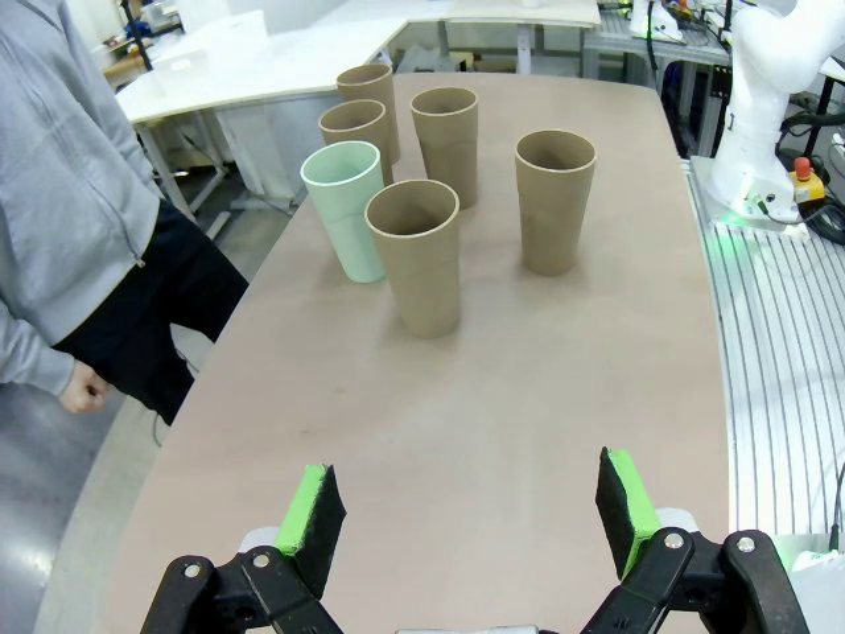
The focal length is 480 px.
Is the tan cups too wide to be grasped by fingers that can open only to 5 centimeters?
yes
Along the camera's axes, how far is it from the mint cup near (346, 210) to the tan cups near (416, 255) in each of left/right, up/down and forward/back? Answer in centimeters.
7.7 centimeters right; 6.1 centimeters down; 7.7 centimeters back
